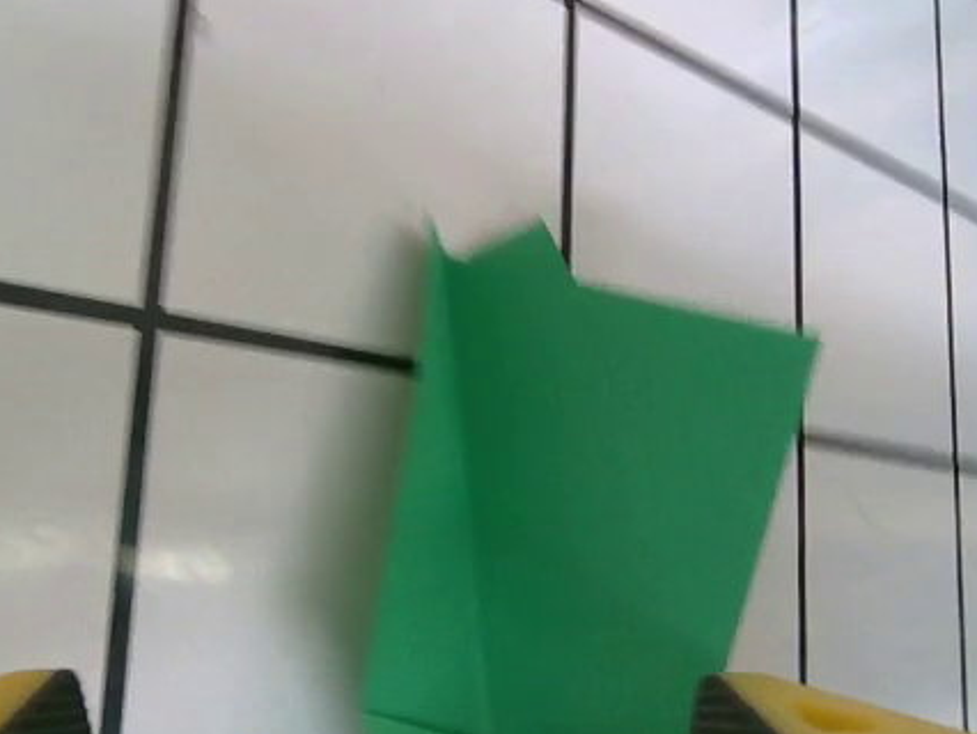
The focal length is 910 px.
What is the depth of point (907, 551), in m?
0.30
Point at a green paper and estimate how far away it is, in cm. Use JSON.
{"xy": [602, 436], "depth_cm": 17.7}
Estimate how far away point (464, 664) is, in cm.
18.0
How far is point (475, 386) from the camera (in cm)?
18.6
